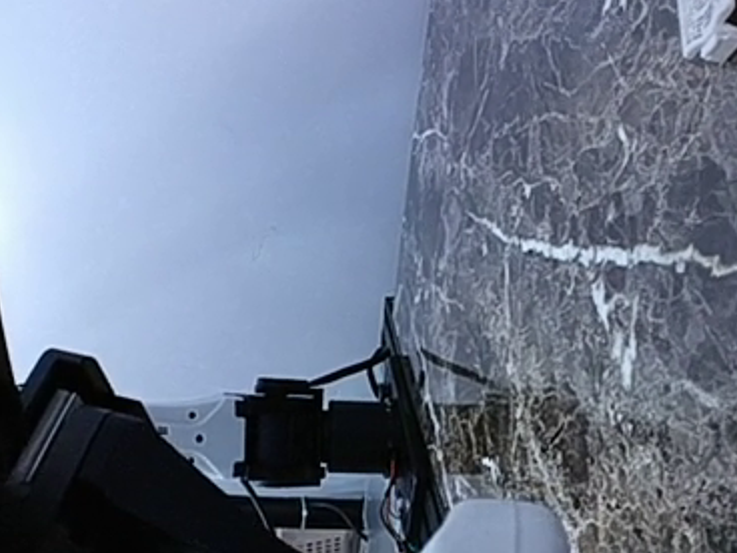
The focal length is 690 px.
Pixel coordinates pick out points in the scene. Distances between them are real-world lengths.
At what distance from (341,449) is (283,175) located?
29.2cm

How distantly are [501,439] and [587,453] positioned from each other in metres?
0.10

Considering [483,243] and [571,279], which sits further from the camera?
[483,243]

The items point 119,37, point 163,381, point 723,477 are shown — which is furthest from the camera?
point 163,381

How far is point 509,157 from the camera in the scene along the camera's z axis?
0.33 m

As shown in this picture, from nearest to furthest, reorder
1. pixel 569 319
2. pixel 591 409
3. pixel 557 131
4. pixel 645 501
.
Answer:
pixel 645 501
pixel 591 409
pixel 569 319
pixel 557 131

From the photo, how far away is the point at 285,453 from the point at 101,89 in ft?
1.35

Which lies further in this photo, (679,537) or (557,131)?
(557,131)

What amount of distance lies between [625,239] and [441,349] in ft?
0.87

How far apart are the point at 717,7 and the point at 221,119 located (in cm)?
58.5

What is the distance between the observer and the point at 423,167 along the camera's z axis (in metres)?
0.59

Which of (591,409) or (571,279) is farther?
(571,279)

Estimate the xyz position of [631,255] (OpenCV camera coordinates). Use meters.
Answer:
(0.080, -0.007, 0.198)

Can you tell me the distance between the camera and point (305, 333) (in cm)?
76.7

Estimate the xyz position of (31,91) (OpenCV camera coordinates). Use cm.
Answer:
(-35.5, -19.8, 64.9)

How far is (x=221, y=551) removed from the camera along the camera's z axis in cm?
12.8

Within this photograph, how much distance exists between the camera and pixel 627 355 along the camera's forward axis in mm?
196

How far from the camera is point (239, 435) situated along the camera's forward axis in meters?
0.51

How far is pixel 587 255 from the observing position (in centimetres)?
23.2

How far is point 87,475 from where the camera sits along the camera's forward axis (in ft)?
0.43

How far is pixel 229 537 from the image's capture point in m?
0.13

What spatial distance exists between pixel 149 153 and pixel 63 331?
0.24 meters

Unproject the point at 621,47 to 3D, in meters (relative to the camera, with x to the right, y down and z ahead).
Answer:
(0.083, -0.079, 0.212)
